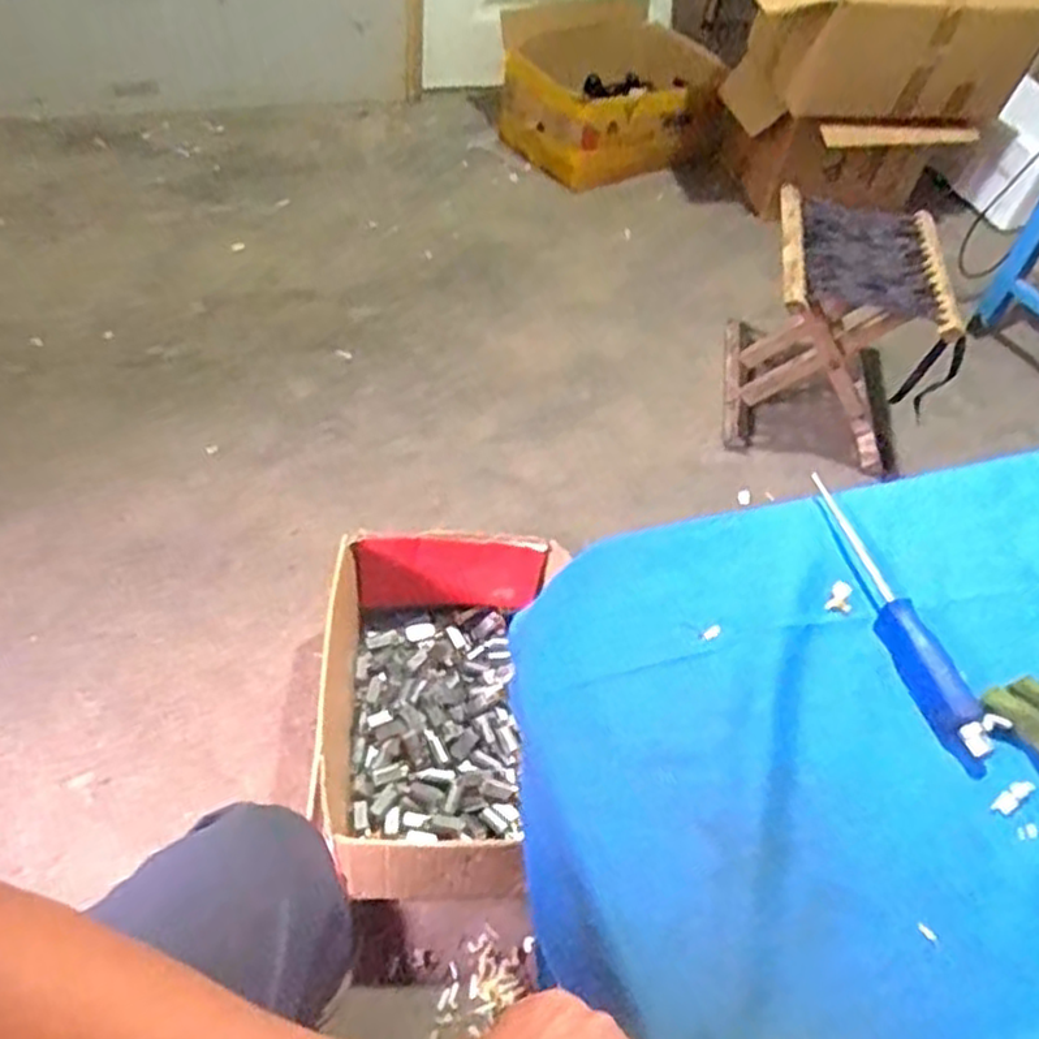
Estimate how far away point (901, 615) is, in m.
0.479
